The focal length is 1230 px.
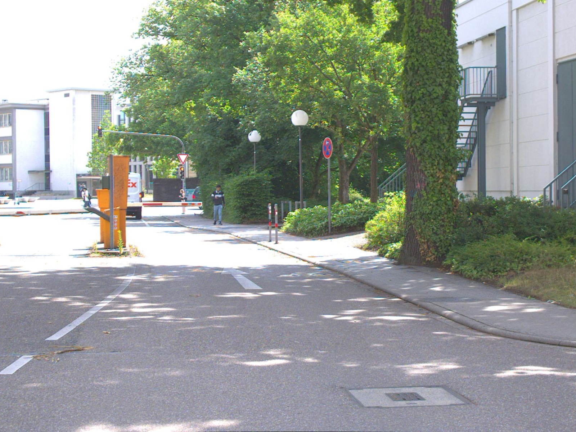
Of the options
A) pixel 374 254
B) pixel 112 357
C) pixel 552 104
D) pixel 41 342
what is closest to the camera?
pixel 112 357

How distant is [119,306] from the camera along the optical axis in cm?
1492

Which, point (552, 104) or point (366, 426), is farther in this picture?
point (552, 104)

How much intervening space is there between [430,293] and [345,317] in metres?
2.99

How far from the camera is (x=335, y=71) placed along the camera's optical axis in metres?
40.6

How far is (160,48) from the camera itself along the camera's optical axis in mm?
71182

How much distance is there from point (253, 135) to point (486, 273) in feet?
127

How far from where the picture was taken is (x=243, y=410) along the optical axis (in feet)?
27.2

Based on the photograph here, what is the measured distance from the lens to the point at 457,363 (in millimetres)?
10341

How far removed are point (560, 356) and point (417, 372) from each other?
5.50ft

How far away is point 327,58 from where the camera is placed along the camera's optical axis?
123ft

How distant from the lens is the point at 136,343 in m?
11.4

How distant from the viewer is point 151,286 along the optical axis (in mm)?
17646

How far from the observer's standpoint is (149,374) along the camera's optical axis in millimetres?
9645

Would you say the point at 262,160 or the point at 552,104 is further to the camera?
the point at 262,160

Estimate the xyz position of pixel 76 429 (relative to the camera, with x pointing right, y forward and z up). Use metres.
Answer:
(-1.32, 7.68, -1.32)

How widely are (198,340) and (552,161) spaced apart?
26.9 metres

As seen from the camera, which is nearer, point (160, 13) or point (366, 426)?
point (366, 426)

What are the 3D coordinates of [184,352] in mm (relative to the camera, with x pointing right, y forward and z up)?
(-917, 10986, -1206)

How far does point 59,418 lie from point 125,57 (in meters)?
67.0

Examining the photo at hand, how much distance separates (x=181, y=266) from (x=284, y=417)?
1380cm

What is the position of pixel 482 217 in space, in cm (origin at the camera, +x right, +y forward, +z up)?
(333, 2115, -2)

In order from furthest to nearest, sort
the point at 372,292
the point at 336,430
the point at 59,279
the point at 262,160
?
the point at 262,160 → the point at 59,279 → the point at 372,292 → the point at 336,430
